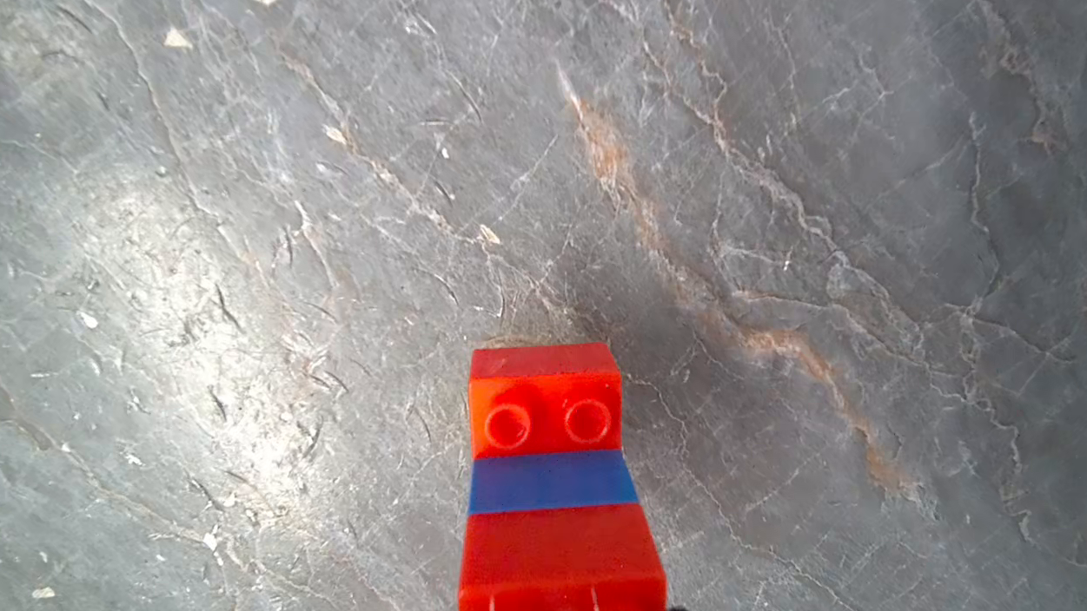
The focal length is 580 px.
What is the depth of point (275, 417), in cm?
17.5
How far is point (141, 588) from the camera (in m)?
0.187
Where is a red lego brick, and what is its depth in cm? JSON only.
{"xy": [546, 395], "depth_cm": 12.1}
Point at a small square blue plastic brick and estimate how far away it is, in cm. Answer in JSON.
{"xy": [568, 478], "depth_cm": 11.2}
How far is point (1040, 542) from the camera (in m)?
0.219
